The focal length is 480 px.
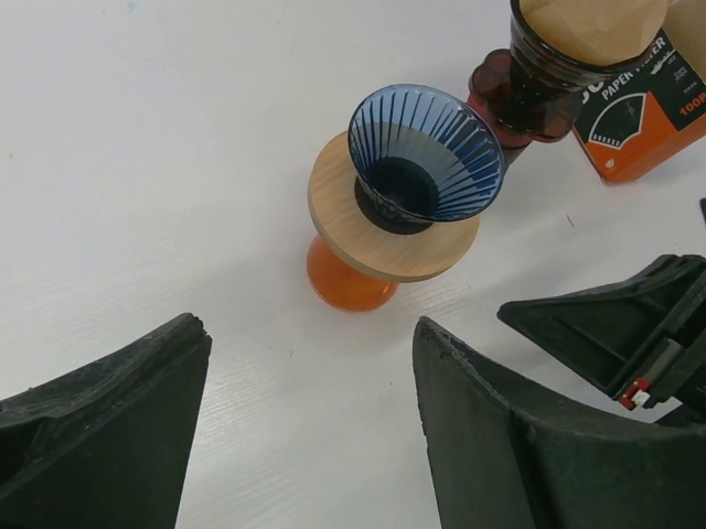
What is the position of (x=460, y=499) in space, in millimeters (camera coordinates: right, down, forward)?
(21, 47, 95)

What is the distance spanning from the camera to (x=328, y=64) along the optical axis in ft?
1.811

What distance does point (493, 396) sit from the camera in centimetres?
8.4

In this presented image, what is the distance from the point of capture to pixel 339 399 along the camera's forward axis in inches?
15.87

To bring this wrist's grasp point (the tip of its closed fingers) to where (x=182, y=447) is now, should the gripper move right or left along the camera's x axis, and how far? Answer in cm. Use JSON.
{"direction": "left", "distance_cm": 3.0}

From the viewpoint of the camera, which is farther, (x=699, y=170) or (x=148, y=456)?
(x=699, y=170)

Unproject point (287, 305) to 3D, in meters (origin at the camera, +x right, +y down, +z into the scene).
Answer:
(-0.059, 0.037, 0.424)

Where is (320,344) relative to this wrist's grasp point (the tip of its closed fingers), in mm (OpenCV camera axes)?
(-15, 52, 269)

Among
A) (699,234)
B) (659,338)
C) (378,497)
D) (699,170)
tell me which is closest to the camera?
(659,338)

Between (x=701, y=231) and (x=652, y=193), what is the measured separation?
71 mm

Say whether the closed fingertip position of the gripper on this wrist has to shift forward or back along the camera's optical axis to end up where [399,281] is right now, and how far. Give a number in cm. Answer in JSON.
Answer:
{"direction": "forward", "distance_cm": 16.2}

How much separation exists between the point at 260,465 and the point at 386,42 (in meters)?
0.496

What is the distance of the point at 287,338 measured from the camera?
412 millimetres

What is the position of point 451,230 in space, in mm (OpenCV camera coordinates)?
(65, -22, 325)

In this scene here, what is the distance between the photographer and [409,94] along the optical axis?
29.7cm

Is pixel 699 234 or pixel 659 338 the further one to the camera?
pixel 699 234

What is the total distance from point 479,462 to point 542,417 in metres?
0.017

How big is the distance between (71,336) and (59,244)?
0.277 feet

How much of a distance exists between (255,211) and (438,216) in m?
0.212

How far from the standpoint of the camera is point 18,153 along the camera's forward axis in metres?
0.417

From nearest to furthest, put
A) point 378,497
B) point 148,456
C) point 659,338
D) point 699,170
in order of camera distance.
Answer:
point 148,456 → point 659,338 → point 378,497 → point 699,170

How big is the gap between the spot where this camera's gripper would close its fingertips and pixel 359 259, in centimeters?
15.5

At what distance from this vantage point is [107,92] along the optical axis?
465 mm

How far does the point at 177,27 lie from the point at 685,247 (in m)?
0.632

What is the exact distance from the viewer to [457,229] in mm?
327

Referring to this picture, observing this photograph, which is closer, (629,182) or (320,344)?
(320,344)

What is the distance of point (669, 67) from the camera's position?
497 mm
